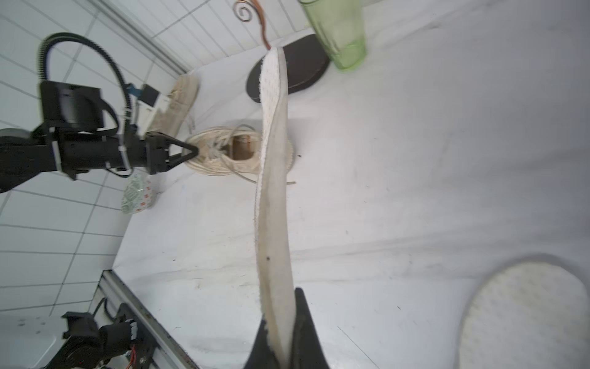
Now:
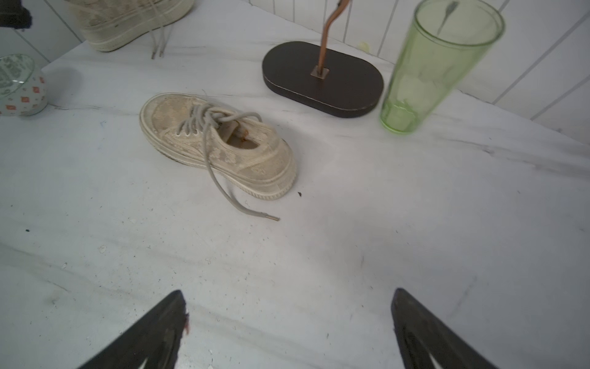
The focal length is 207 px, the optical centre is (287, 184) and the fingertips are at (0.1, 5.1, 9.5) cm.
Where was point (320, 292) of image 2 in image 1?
[334, 208]
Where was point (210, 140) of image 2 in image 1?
[226, 160]
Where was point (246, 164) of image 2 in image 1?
[254, 166]
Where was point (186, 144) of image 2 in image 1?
[218, 166]
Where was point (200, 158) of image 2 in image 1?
[229, 171]
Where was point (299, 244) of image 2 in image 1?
[312, 188]
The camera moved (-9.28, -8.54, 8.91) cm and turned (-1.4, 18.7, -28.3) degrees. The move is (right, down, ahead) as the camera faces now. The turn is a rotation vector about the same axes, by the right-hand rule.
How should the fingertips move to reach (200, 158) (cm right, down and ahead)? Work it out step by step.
Match in image 1: (229, 171)
Lens distortion: small
Corrected for the turn = (229, 171) rotated by (1.4, -18.7, 28.3) degrees = (166, 115)
Shift in y = 115 − 158 = -43 px
Pixels from centre = 115 − 184 = -69 px
Depth = (focal length × move down − pixels from centre × move ahead) / shift = (207 × (-8.54) − (-69) × 8.91) / (-43) = (-1767.78 − (-614.79)) / (-43) = -1152.99 / (-43) = 26.8 cm
Right of the camera ≈ -11.3 cm
Down from the camera ≈ -3.1 cm
Offset = (right, down, depth) − fingertips = (-11.3, -3.1, 26.8) − (0.1, 5.1, 9.5) = (-11.4, -8.2, 17.3) cm
Between the fingers? no
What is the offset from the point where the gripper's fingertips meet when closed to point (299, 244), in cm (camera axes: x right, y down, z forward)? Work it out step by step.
Match in image 1: (312, 188)
Lens distortion: small
Corrected for the turn = (312, 188) rotated by (1.4, -18.7, 28.3) degrees = (243, 178)
Shift in y = 178 − 244 = -66 px
Pixels from centre = 178 − 184 = -6 px
Depth = (focal length × move down − pixels from centre × move ahead) / shift = (207 × (-8.54) − (-6) × 8.91) / (-66) = (-1767.78 − (-53.46)) / (-66) = -1714.32 / (-66) = 26.0 cm
Right of the camera ≈ 1.5 cm
Down from the camera ≈ 7.1 cm
Offset = (right, down, depth) − fingertips = (1.5, 7.1, 26.0) − (0.1, 5.1, 9.5) = (1.4, 2.0, 16.5) cm
Between the fingers? no
